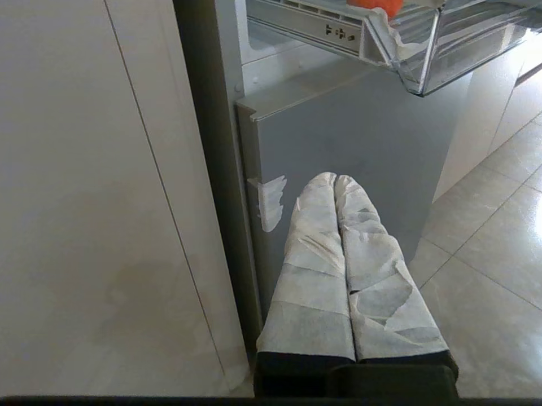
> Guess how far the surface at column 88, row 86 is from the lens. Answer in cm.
38.3cm
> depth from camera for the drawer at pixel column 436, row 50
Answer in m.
0.330m
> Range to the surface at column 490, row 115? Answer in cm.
140.2cm
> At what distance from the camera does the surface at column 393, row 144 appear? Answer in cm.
74.4cm
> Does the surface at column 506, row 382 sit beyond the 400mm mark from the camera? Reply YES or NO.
YES
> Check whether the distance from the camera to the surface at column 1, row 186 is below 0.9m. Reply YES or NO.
YES
